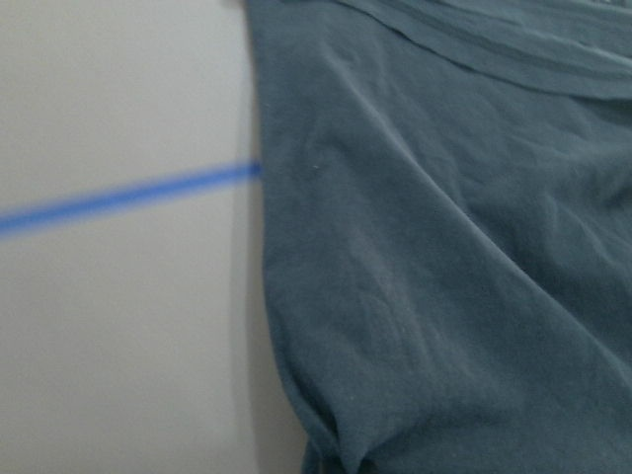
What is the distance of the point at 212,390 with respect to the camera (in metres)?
0.176

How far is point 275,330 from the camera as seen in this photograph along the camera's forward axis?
0.189 metres

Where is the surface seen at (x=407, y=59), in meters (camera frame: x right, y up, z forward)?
(0.053, 0.104, 0.266)

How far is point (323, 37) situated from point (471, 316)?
0.550ft

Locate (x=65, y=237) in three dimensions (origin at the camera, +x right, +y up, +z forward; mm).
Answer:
(-101, 1, 185)

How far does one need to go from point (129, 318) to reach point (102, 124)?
0.298 feet

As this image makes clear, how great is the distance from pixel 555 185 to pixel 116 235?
0.219m

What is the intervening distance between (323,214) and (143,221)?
0.078m

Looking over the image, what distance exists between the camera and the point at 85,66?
0.713 ft

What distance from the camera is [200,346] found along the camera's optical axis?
0.182m

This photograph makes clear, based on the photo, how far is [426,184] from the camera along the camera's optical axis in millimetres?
224

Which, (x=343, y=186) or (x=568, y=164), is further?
(x=568, y=164)

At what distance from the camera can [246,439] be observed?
0.567ft

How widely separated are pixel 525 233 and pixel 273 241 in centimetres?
12.6

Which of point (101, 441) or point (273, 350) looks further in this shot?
point (273, 350)

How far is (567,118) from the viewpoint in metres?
0.276

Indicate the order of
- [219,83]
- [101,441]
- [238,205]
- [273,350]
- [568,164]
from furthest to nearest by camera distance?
[568,164] → [219,83] → [238,205] → [273,350] → [101,441]

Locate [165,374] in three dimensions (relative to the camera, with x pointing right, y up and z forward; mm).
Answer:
(-58, -51, 175)

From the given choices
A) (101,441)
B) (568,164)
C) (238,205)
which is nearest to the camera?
(101,441)

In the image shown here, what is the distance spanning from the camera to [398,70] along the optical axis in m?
0.261

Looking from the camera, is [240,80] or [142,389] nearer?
[142,389]

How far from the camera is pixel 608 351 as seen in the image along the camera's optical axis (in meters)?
0.214

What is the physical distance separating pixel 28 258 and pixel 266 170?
10.5 cm
